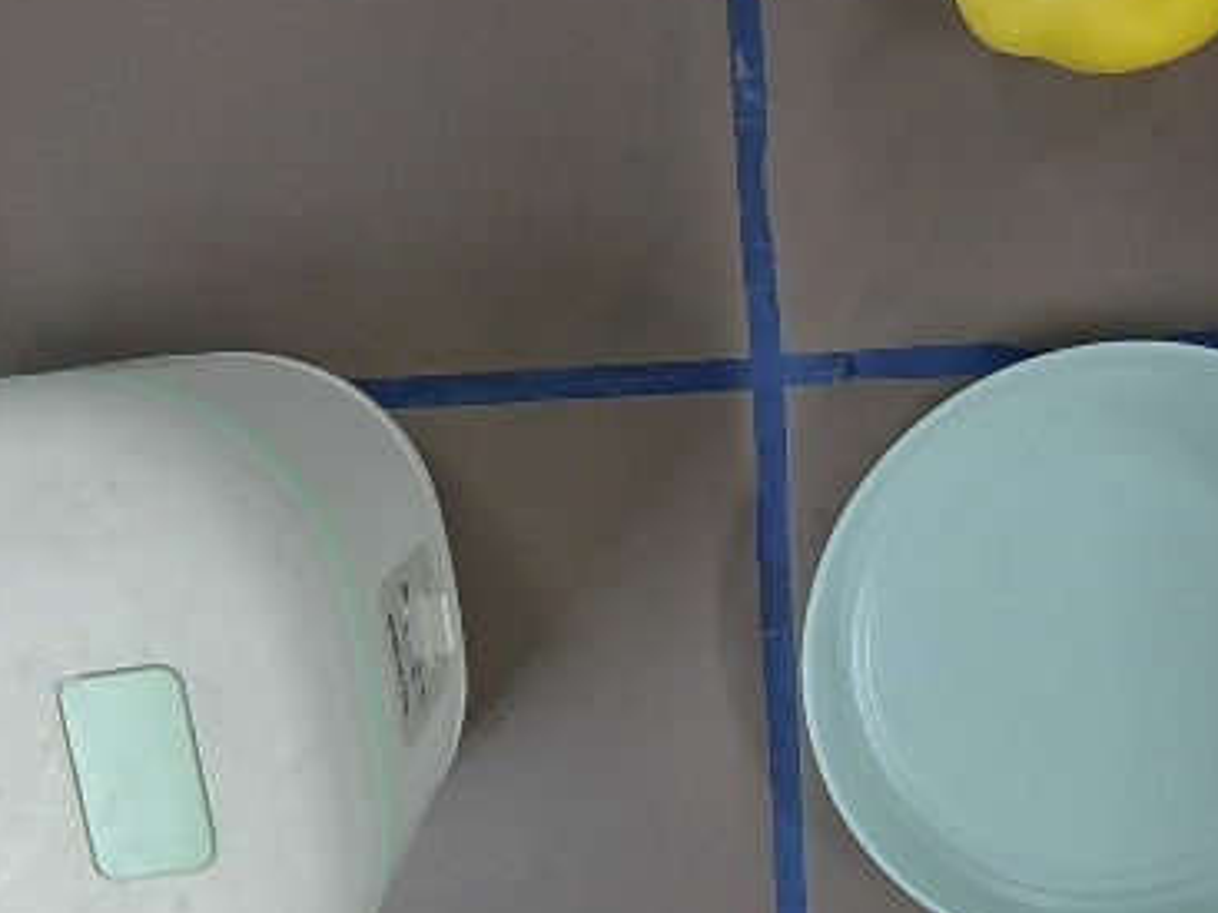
- What's the range from the camera to the green button seen at (124, 718)? Report lengths in centimetres. A rough figure will do. Spell it out.
- Thirty-two centimetres
- I'd like the real length of the green button seen at (124, 718), please. Report lengths in centimetres. A rough figure will do. Spell it out.
- Four centimetres
- Please check if the green button seen at (124, 718)'s width goes beyond 4 centimetres.
- No
